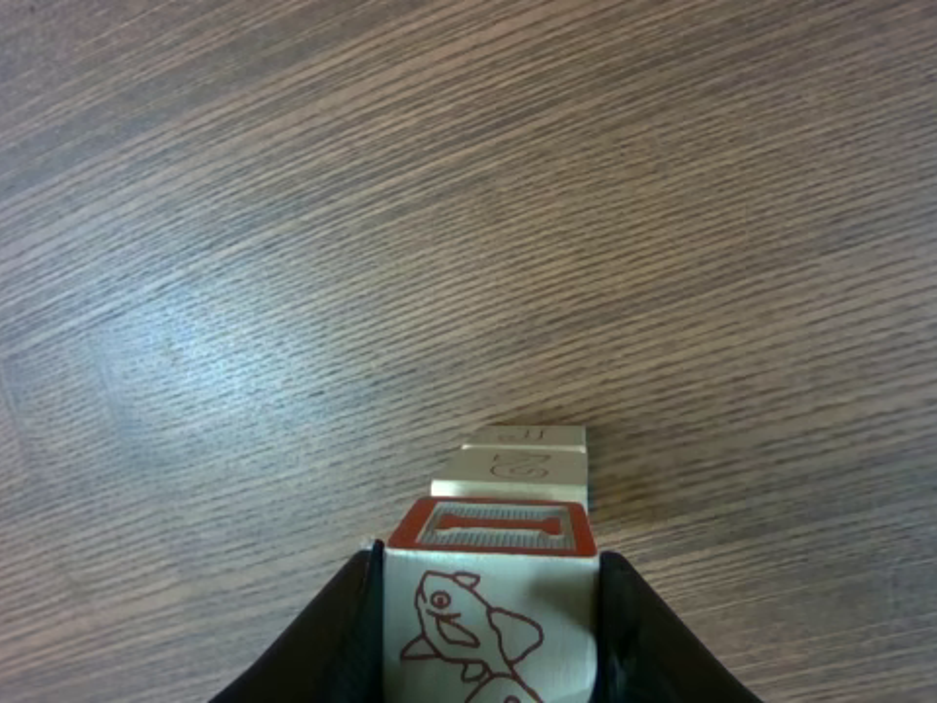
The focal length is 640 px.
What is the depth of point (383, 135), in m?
0.183
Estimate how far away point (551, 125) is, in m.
0.176
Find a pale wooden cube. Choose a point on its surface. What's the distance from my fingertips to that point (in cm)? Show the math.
Where the fingertips would meet: pixel (488, 582), depth ≈ 9.5 cm
Pale wooden cube: pixel (488, 559), depth ≈ 8.6 cm
Forward = object depth − fingertip depth = 8.6 − 9.5 = -0.9 cm
Right of the fingertips ≈ 0.0 cm
Down from the fingertips ≈ -0.6 cm
Straight-line distance = √(forward² + right² + down²) = √((-0.9)² + 0.0² + (-0.6)²) = 1.1 cm
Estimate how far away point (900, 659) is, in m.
0.169
